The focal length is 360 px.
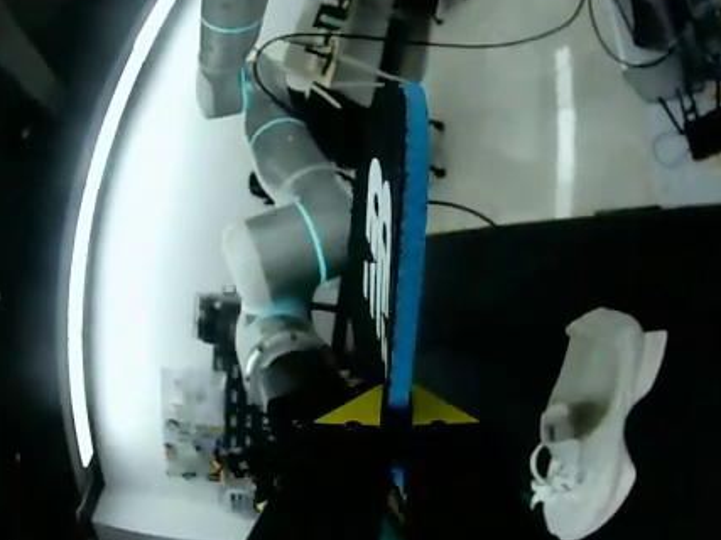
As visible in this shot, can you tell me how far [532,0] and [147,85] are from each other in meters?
3.21

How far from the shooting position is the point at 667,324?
271mm

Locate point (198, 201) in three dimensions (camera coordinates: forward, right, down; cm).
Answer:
(282.0, -141.2, -56.8)

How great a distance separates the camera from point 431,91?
97.18 inches

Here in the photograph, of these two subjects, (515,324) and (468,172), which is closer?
(515,324)

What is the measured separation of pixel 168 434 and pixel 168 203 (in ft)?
7.00

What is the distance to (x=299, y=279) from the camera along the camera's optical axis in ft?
1.25

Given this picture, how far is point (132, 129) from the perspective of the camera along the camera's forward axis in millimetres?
2572

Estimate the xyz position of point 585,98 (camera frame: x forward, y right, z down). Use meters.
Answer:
(1.168, 0.941, -0.730)

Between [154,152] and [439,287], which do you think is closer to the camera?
[439,287]

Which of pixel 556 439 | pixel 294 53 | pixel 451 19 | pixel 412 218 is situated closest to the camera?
pixel 412 218

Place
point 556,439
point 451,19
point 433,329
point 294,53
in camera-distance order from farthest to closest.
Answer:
1. point 294,53
2. point 451,19
3. point 433,329
4. point 556,439

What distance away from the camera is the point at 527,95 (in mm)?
1514

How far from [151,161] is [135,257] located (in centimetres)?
84.1

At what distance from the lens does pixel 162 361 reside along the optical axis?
9.127 ft

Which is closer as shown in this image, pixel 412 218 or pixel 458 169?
pixel 412 218

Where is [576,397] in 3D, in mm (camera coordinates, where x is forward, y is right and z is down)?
(299, 216, 134)

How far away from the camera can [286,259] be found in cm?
37.1

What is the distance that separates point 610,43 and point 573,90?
0.30 m

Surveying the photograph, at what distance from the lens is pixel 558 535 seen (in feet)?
1.02

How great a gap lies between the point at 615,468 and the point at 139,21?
372.2 centimetres

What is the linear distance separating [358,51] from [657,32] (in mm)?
3145

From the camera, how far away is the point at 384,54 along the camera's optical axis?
10.569ft
